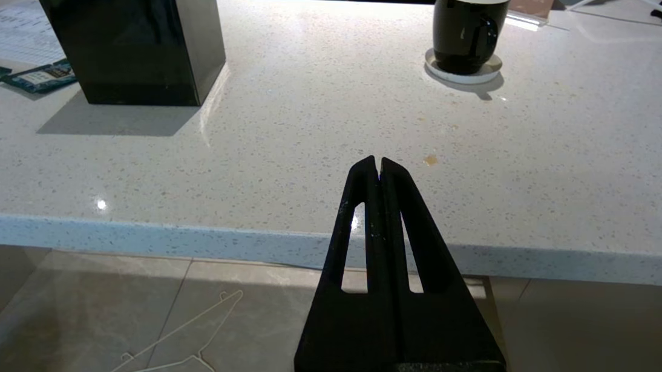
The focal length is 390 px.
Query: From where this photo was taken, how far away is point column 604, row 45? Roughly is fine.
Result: Approx. 0.63 metres.
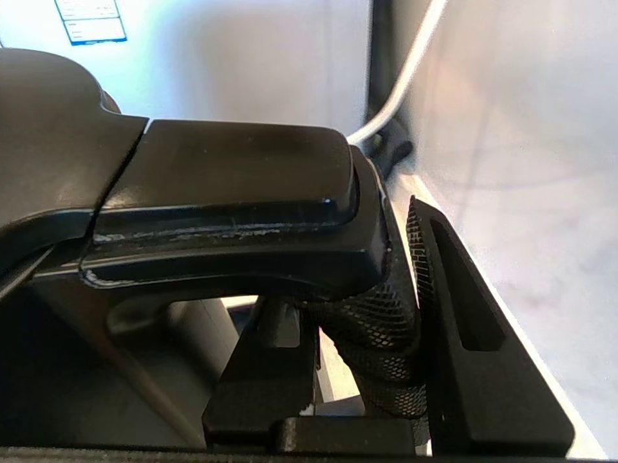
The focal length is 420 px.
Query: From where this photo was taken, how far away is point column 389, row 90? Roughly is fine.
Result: Approx. 0.45 metres.
